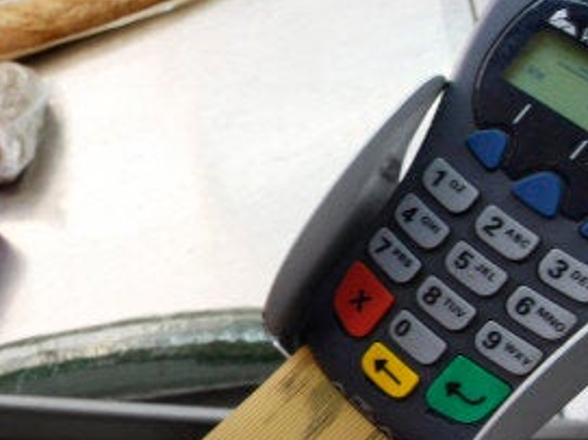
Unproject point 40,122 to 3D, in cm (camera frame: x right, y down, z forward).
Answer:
(-24, -9, 73)

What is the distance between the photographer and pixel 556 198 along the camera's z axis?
36cm

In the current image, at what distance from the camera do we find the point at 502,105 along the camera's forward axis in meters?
0.37

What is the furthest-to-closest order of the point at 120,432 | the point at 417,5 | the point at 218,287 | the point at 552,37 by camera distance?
the point at 417,5, the point at 218,287, the point at 120,432, the point at 552,37

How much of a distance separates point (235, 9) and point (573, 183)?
53 cm

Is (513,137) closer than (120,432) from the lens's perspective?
Yes

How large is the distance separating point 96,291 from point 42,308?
0.05 m

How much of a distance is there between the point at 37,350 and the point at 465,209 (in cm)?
32

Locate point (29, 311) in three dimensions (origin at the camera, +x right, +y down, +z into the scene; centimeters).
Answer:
(-22, 7, 63)

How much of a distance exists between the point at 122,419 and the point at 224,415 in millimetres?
60

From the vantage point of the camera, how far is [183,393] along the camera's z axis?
1.86 ft

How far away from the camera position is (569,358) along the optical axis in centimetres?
32

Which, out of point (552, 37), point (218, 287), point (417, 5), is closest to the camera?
point (552, 37)

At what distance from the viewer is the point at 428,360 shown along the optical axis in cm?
38

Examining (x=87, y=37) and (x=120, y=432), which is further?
(x=87, y=37)

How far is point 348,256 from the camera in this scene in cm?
40

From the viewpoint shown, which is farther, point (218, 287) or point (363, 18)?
point (363, 18)

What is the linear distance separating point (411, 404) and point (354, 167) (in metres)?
0.11

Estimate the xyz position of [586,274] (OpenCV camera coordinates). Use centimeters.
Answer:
(12, 2, 35)

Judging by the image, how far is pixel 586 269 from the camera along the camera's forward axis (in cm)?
35

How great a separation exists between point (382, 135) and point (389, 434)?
137 millimetres

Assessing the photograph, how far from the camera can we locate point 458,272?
1.23ft

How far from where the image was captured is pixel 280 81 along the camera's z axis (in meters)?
0.75
